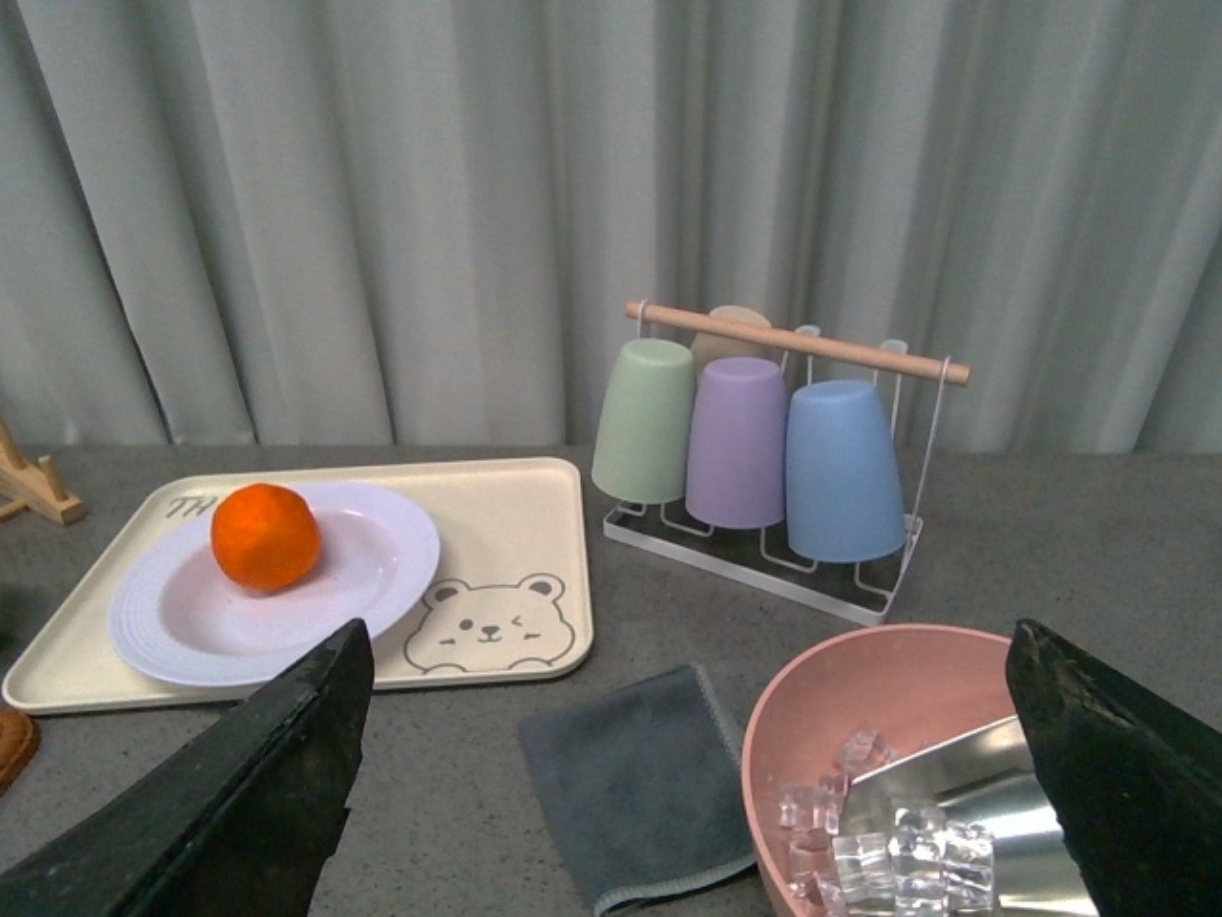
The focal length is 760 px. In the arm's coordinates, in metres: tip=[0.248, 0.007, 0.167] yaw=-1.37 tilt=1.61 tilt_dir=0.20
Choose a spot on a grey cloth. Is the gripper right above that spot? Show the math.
Grey cloth: at (640, 784)
Spot straight below the gripper: below the picture
Error right in the picture ≈ -0.001 m
Error up in the picture ≈ 0.211 m
Picture right, in the arm's axes = (cos(yaw), sin(yaw)) = (cos(-1.37), sin(-1.37)) = (0.199, -0.980)
Picture up, in the arm's axes = (-sin(yaw), cos(yaw)) = (0.980, 0.199)
Move = error right × picture right + error up × picture up = -0.001 × (0.199, -0.980) + 0.211 × (0.980, 0.199) = (0.207, 0.043) m
Goal = tip + move = (0.248, 0.007) + (0.207, 0.043) = (0.455, 0.050) m
Length of the move = √(0.207² + 0.043²) = 0.211 m
Lined up (within 0.02 m)? 0.211 ≥ 0.02, so no
